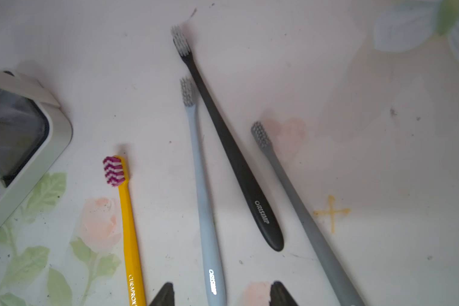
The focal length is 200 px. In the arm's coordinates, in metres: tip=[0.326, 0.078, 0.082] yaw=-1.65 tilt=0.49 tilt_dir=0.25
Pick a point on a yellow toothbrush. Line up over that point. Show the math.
Yellow toothbrush: pixel (113, 162)
Spot straight below the gripper: (238, 240)
Error right in the image ≈ -0.102 m
Error up in the image ≈ 0.059 m
Image right, in the arm's axes = (cos(yaw), sin(yaw)) = (cos(-1.65), sin(-1.65)) = (-0.079, -0.997)
Image up, in the arm's axes = (-sin(yaw), cos(yaw)) = (0.997, -0.079)
Move = error right × image right + error up × image up = -0.102 × (-0.079, -0.997) + 0.059 × (0.997, -0.079) = (0.067, 0.097) m
Goal = tip + move = (0.326, 0.078) + (0.067, 0.097) = (0.393, 0.175) m
Distance to move = √(0.067² + 0.097²) = 0.118 m
Already lined up (within 0.02 m)? 0.118 ≥ 0.02, so no
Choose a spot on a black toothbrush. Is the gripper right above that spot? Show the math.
Black toothbrush: pixel (264, 216)
Spot straight below the gripper: (238, 240)
Error right in the image ≈ 0.020 m
Error up in the image ≈ 0.021 m
Image right, in the arm's axes = (cos(yaw), sin(yaw)) = (cos(-1.65), sin(-1.65)) = (-0.079, -0.997)
Image up, in the arm's axes = (-sin(yaw), cos(yaw)) = (0.997, -0.079)
Move = error right × image right + error up × image up = 0.020 × (-0.079, -0.997) + 0.021 × (0.997, -0.079) = (0.019, -0.022) m
Goal = tip + move = (0.326, 0.078) + (0.019, -0.022) = (0.345, 0.056) m
Distance to move = √(0.019² + (-0.022)²) = 0.029 m
Lined up (within 0.02 m)? 0.029 ≥ 0.02, so no
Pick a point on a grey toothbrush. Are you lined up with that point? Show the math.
Grey toothbrush: pixel (210, 246)
Spot straight below the gripper: (238, 240)
Error right in the image ≈ -0.024 m
Error up in the image ≈ -0.006 m
Image right, in the arm's axes = (cos(yaw), sin(yaw)) = (cos(-1.65), sin(-1.65)) = (-0.079, -0.997)
Image up, in the arm's axes = (-sin(yaw), cos(yaw)) = (0.997, -0.079)
Move = error right × image right + error up × image up = -0.024 × (-0.079, -0.997) + (-0.006) × (0.997, -0.079) = (-0.004, 0.024) m
Goal = tip + move = (0.326, 0.078) + (-0.004, 0.024) = (0.322, 0.102) m
Distance to move = √((-0.004)² + 0.024²) = 0.024 m
Lined up (within 0.02 m)? 0.024 ≥ 0.02, so no
